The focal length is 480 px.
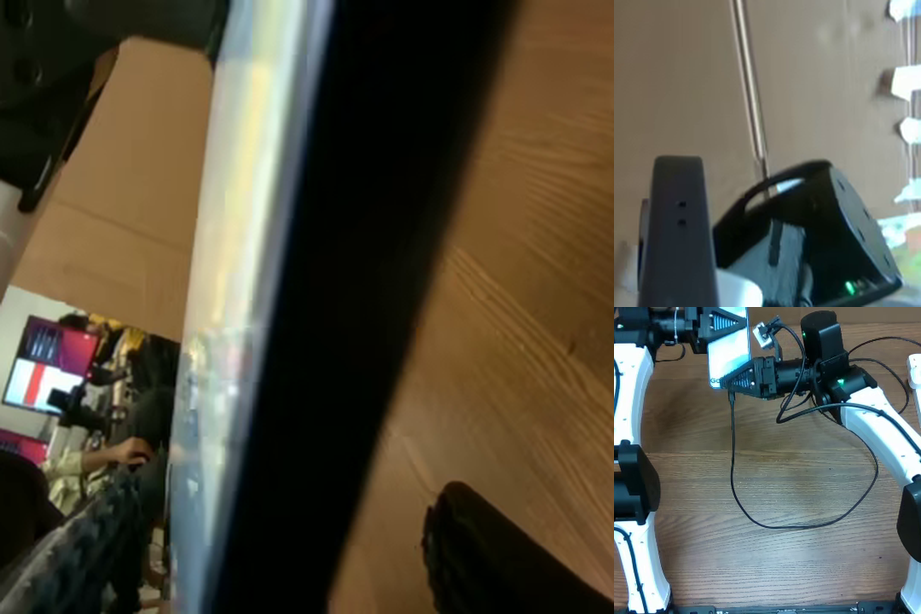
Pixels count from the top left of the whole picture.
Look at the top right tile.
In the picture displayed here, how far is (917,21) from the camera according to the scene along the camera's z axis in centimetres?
97.9

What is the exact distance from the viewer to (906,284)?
122.2cm

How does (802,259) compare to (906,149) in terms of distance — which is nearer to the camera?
(802,259)

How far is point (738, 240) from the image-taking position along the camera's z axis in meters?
0.224

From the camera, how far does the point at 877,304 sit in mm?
1235

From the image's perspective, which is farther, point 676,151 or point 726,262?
point 676,151

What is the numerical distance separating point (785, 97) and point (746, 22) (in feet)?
0.544

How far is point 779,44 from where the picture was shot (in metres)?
0.945

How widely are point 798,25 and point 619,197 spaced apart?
0.501m

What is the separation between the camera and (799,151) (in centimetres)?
103.8

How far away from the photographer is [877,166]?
108.4 cm

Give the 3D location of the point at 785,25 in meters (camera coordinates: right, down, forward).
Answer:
(0.027, -0.237, 0.934)

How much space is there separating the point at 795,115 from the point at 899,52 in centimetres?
22.1

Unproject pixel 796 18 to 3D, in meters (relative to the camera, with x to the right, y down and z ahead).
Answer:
(0.048, -0.248, 0.932)

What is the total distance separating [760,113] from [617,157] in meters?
0.307

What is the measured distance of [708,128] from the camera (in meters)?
0.981

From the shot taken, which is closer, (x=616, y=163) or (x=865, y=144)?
(x=616, y=163)
